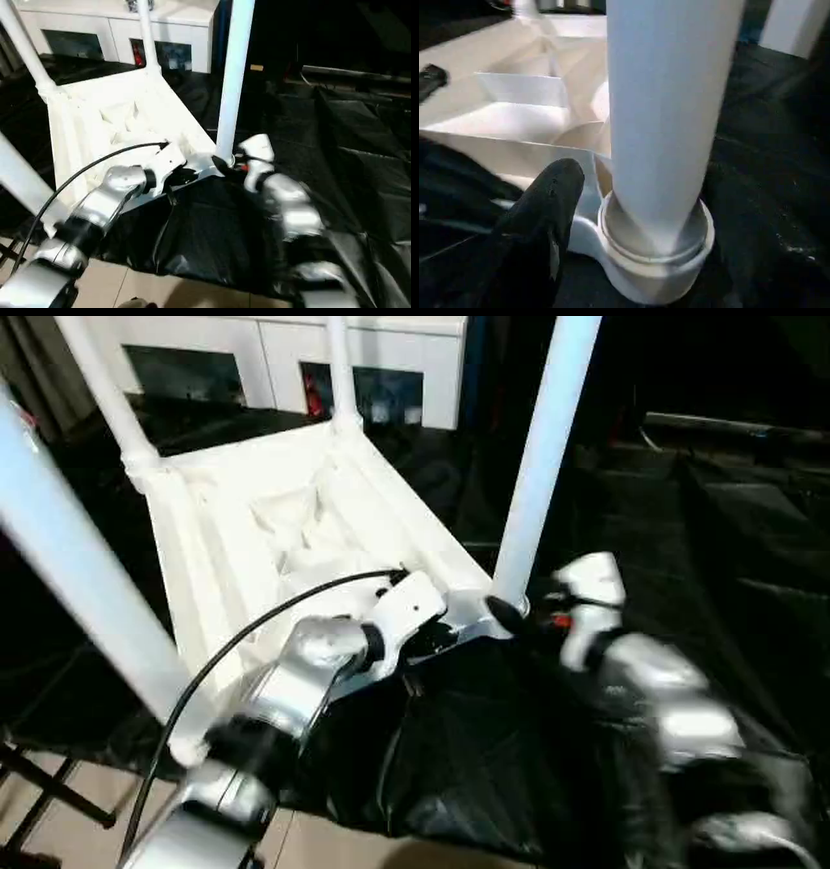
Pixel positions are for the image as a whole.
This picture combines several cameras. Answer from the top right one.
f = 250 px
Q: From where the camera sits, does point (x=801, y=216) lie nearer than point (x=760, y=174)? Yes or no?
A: yes
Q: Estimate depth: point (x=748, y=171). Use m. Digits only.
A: 0.216
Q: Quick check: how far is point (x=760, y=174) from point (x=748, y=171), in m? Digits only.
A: 0.010
